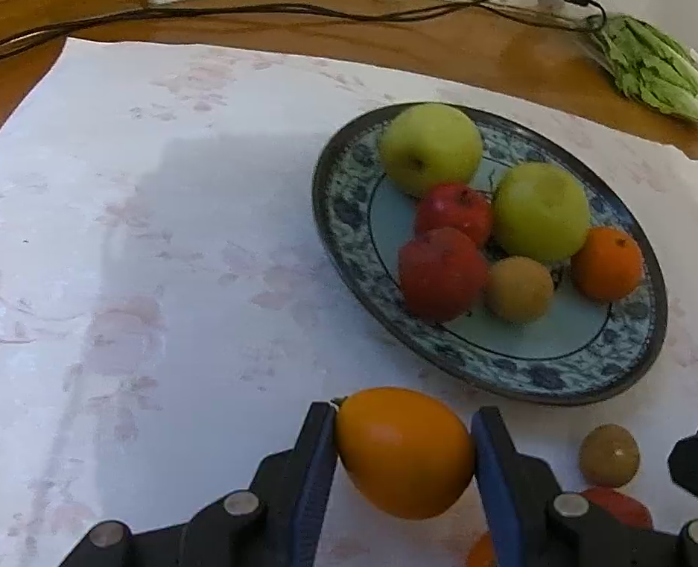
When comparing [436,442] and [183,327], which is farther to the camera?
[183,327]

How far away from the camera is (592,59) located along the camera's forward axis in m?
0.45

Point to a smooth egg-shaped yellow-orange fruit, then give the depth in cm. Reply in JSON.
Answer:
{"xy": [405, 453], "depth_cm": 10.3}

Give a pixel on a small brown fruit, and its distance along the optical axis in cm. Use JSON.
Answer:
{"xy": [610, 453], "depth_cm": 13.2}

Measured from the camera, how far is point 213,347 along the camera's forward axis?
0.495 ft

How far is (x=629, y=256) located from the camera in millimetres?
175

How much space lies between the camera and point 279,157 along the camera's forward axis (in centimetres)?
21.6

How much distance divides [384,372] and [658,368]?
139 millimetres

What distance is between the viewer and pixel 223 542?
2.66 inches

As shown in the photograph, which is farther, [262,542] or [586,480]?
[586,480]

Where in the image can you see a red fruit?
(620, 507)

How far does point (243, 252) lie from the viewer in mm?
177

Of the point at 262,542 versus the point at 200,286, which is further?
the point at 200,286

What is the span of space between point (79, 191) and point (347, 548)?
18.0 cm

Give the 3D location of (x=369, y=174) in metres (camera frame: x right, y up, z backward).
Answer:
(0.009, 0.049, -0.206)

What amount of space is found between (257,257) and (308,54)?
0.20m

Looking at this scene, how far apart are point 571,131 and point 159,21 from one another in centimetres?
33.8

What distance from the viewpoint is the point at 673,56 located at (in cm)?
39.2

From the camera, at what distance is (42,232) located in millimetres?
163

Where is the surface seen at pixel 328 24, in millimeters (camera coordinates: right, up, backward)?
(-22, 218, -344)

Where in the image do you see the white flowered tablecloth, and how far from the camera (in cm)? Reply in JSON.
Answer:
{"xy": [48, 313], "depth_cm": 14.4}

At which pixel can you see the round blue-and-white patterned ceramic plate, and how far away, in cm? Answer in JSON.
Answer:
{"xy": [343, 216], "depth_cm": 18.3}
